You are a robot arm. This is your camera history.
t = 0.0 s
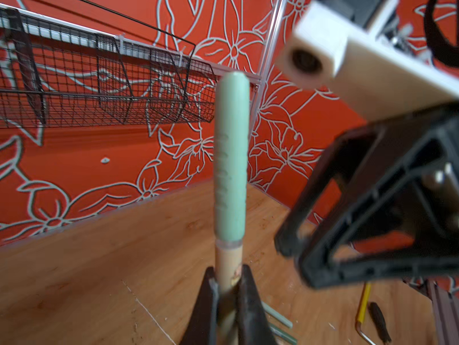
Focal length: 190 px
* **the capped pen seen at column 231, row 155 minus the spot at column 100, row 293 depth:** -29 centimetres
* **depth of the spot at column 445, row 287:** 58 centimetres
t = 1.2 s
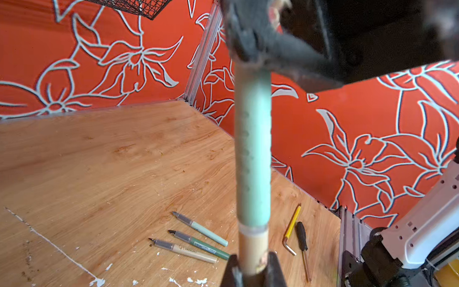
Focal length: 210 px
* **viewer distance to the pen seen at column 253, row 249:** 8 centimetres
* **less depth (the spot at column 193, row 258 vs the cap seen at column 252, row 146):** the cap seen at column 252, row 146
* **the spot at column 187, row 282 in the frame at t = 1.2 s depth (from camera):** 34 centimetres
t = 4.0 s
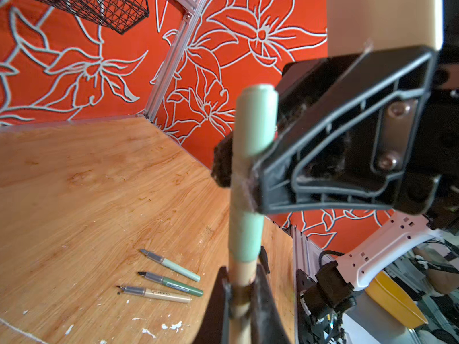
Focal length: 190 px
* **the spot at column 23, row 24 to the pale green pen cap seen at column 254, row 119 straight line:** 53 centimetres
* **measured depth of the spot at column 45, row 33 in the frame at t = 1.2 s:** 46 centimetres
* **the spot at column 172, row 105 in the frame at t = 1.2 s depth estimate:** 78 centimetres
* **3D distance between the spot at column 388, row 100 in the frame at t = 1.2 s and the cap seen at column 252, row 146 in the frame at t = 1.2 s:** 71 centimetres
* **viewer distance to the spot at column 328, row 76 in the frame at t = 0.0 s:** 11 centimetres
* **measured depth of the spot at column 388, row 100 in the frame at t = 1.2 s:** 58 centimetres
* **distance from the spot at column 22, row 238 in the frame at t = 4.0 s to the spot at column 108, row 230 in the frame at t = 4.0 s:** 11 centimetres
